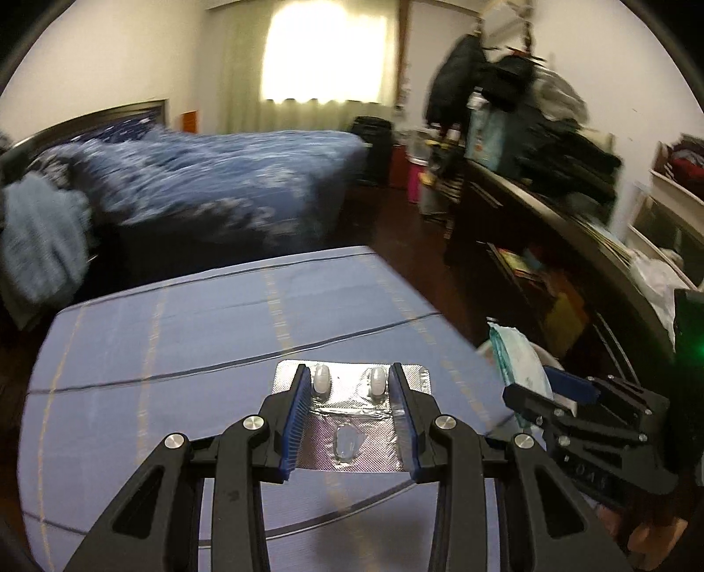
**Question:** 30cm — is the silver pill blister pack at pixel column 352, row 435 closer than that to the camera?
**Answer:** yes

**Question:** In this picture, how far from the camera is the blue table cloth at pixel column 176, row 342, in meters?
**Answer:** 0.257m

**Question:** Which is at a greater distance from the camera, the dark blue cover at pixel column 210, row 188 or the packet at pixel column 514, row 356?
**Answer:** the dark blue cover

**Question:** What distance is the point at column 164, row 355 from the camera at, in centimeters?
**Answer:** 24.1cm

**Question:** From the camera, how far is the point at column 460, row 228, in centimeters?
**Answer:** 130.3cm

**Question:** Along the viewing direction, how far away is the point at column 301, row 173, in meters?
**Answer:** 0.602m

